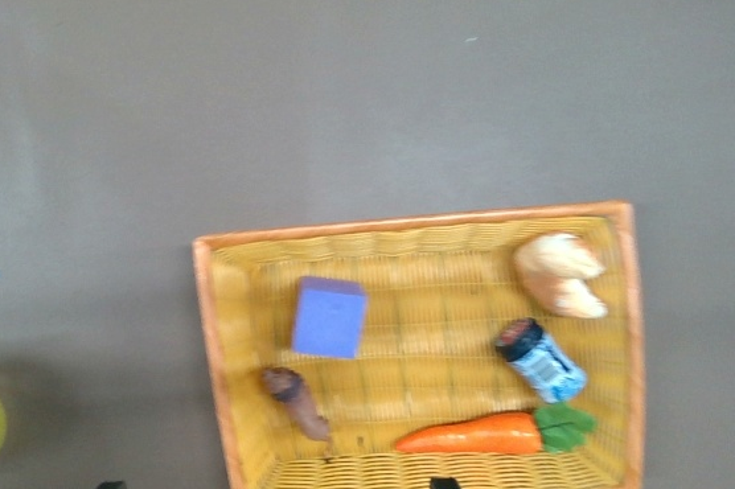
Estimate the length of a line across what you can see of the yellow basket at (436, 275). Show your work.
True size ≈ 39.7 cm
Opposite edges: (213, 383), (643, 348)
Size in the image = sqrt((643 - 213)^2 + (383 - 348)^2) = 431 px
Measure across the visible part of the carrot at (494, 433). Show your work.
True size ≈ 12.6 cm
Opposite edges: (411, 433), (540, 433)
Size in the image = 540 - 411 = 129 px
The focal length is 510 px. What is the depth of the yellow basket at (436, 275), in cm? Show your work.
Depth = focal length * true size / size in the image = 510 * 39.7 / 431 = 47.0 cm
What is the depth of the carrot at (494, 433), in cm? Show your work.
Depth = focal length * true size / size in the image = 510 * 12.6 / 129 = 49.8 cm
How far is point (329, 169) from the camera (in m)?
0.52
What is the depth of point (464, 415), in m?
0.54
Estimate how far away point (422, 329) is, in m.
0.53
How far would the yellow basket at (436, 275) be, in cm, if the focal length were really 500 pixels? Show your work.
Depth = focal length * true size / size in the image = 500 * 39.7 / 431 = 46.1 cm
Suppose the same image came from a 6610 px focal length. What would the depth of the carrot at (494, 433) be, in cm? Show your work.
Depth = focal length * true size / size in the image = 6610 * 12.6 / 129 = 645.6 cm
